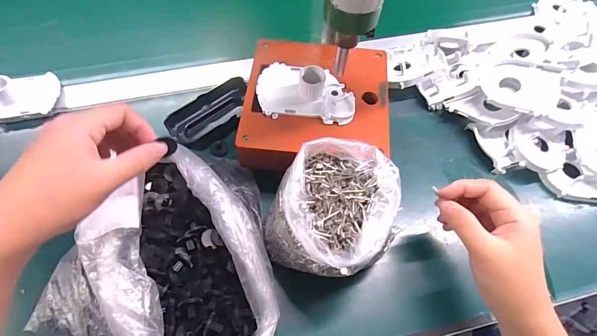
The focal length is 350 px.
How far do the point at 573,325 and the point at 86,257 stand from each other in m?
0.793

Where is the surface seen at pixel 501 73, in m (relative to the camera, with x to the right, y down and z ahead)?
(0.243, -0.112, 0.420)

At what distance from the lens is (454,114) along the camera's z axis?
0.445 m

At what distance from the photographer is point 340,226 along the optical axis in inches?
11.31

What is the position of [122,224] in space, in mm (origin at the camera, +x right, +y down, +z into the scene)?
(-151, 48, 300)

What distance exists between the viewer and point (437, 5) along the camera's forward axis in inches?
74.11

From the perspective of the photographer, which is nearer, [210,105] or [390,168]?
[390,168]

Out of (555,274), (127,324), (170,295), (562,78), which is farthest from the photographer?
(562,78)

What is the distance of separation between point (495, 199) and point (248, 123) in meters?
0.231

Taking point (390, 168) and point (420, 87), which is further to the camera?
point (420, 87)

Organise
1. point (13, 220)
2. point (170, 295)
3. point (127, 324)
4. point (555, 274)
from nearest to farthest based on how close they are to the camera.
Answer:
1. point (13, 220)
2. point (127, 324)
3. point (170, 295)
4. point (555, 274)

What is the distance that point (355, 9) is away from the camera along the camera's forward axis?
0.852ft

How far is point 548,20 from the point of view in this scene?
1.681ft

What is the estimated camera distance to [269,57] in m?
0.393

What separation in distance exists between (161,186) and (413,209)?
0.886ft

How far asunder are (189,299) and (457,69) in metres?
0.427

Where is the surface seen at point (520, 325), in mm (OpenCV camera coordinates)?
(169, 119, 266)

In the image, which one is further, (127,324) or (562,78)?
(562,78)

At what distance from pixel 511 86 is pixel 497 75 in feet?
0.068

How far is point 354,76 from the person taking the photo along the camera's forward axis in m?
0.384

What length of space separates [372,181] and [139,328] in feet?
0.739

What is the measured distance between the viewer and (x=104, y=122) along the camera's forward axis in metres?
0.238

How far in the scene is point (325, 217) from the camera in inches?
11.46
